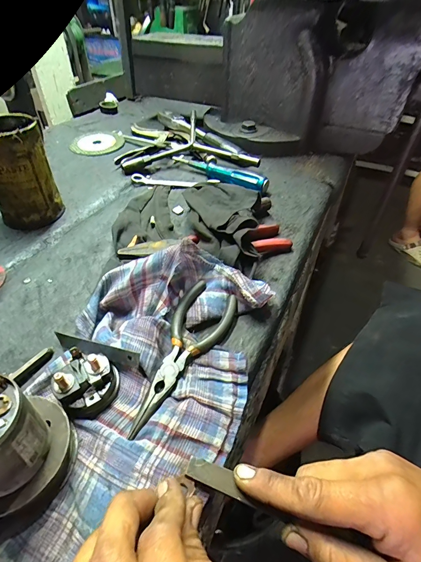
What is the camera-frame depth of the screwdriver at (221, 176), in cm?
50.0
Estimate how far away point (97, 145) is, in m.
0.60
